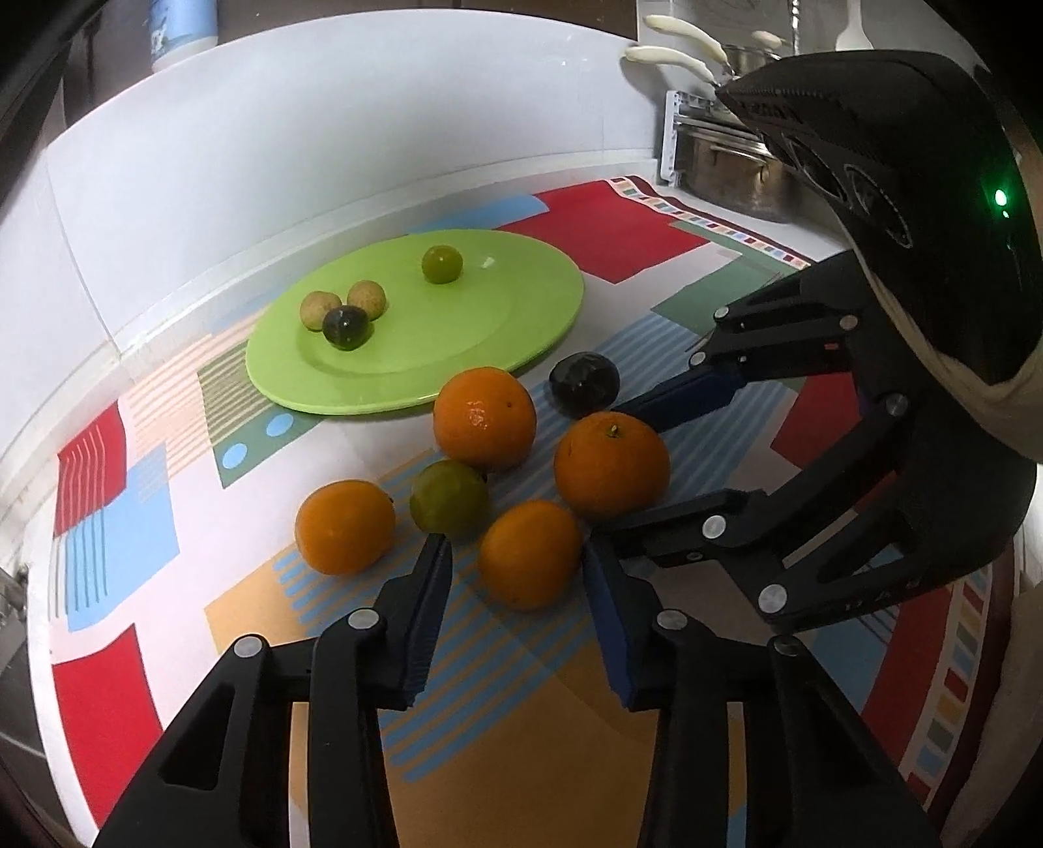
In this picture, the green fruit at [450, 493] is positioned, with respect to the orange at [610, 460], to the left.
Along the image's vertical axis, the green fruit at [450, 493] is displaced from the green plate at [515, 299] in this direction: down.
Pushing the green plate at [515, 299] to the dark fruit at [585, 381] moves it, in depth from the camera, closer
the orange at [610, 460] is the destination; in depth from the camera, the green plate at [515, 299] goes closer
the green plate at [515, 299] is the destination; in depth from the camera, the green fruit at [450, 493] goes farther
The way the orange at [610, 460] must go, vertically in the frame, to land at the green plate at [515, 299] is up.
